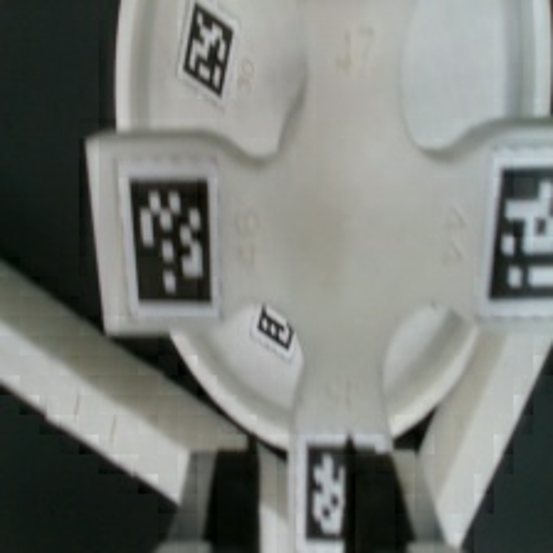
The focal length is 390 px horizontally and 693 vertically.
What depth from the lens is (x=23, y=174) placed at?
21.4 centimetres

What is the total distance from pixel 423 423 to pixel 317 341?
0.151 meters

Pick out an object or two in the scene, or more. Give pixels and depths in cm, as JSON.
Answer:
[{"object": "disc", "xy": [223, 346], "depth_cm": 22.1}]

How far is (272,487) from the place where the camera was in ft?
0.739

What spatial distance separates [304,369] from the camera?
0.105 m

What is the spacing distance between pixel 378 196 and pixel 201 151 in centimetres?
4.4

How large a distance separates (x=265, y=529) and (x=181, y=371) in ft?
0.232

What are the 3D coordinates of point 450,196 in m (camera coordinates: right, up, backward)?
(0.041, 0.010, -0.094)

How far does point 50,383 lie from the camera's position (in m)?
0.208

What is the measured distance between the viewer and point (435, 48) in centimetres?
18.9

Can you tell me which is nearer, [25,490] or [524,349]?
[524,349]

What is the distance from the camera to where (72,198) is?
21.6 cm

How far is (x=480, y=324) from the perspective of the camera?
0.331 ft

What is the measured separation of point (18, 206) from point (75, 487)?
10.6 centimetres

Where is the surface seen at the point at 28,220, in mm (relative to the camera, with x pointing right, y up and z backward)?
(-142, 16, -220)

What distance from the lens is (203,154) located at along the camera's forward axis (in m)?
0.096

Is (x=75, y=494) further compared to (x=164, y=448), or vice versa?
(x=75, y=494)

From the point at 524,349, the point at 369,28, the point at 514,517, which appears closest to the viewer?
the point at 369,28
